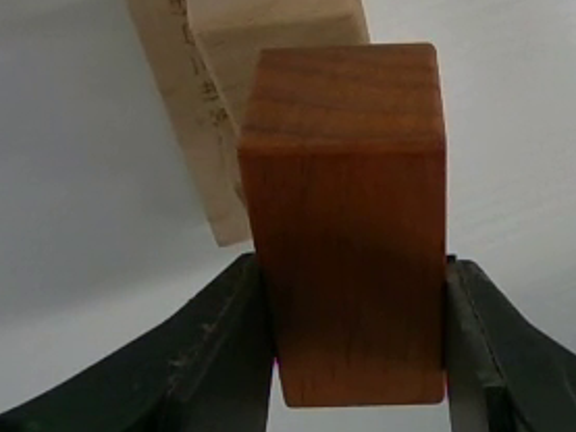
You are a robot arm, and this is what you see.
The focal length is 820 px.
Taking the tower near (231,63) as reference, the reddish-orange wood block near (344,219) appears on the right side in the photo.
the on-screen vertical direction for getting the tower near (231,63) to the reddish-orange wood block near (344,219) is down
